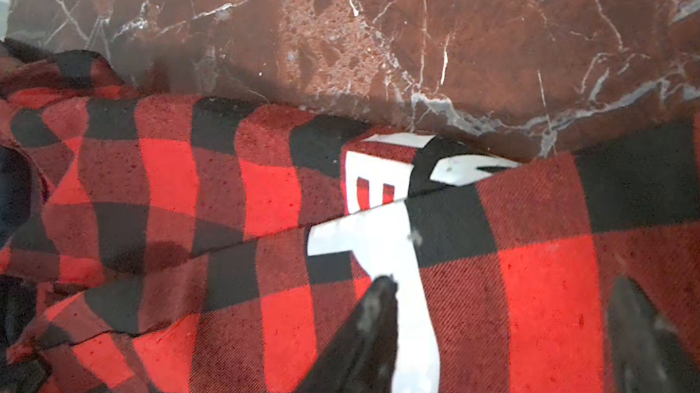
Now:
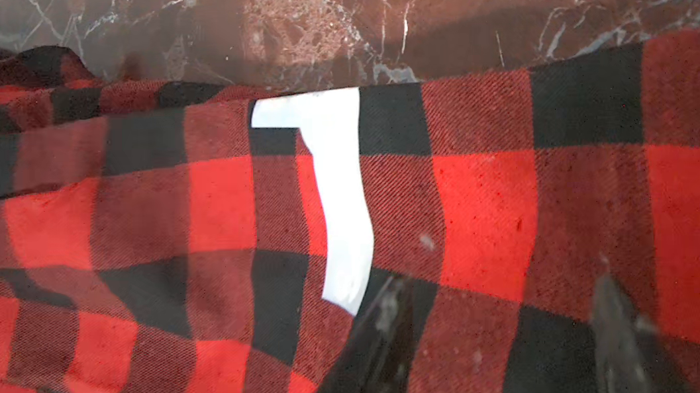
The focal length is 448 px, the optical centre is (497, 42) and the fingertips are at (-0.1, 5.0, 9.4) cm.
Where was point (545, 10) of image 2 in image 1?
[588, 54]
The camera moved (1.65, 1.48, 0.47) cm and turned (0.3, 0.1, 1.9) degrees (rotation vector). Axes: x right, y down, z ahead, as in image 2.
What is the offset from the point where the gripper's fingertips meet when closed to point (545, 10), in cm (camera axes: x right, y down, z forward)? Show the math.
In image 1: (588, 54)
Lens distortion: small
Without the rotation = (588, 54) rotated by (-0.3, -0.1, -1.9) degrees = (588, 53)
Parallax in x = 588 − 545 = 43 px
Pixels from centre = 588 − 497 = 91 px
Depth = (focal length × move right − pixels from centre × move ahead) ÷ parallax = (448 × 1.65 − 91 × 0.47) ÷ 43 = (739.2 − 42.77) ÷ 43 = 696.43 ÷ 43 = 16.2 cm
Right of the camera = (x − centre x) × depth ÷ focal length = (545 − 497) × 16.2 ÷ 448 = 1.7 cm
Down from the camera = (y − centre y) × depth ÷ focal length = (10 − 42) × 16.2 ÷ 448 = -1.2 cm
From the fingertips = (right, down, depth) − fingertips = (1.7, -1.2, 16.2) − (-0.1, 5.0, 9.4) = (1.8, -6.2, 6.8) cm
If I closed now, would that point be between the fingertips? no
